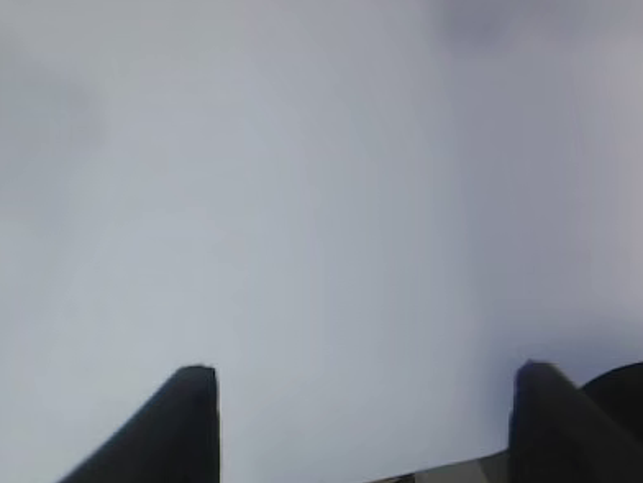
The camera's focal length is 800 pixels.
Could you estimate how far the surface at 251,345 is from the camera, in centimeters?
32.6
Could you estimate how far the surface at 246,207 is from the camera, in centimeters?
31.8
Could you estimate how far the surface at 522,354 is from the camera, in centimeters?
32.7
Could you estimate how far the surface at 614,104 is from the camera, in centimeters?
31.2
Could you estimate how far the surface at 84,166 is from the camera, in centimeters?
31.5
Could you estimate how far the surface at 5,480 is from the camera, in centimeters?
33.5
